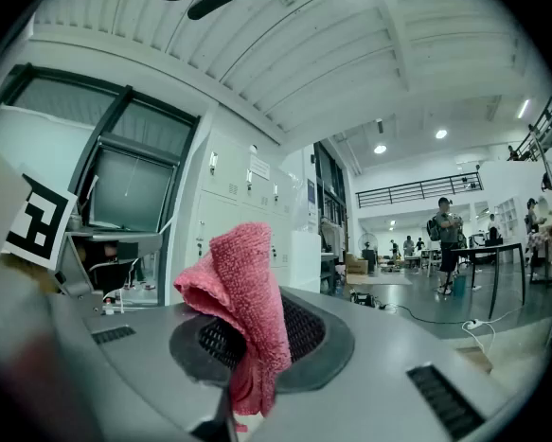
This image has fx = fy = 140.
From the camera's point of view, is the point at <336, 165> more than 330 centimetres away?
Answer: yes
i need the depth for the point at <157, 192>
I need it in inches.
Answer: Its depth is about 46.0 inches.
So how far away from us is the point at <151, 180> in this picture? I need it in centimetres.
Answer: Somewhere near 110.3 centimetres.
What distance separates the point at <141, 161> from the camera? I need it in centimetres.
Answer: It's roughly 98.6 centimetres from the lens.
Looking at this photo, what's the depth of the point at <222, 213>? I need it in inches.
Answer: About 33.0 inches from the camera.
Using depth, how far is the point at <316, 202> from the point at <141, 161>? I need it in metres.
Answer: It comes to 2.786 metres.
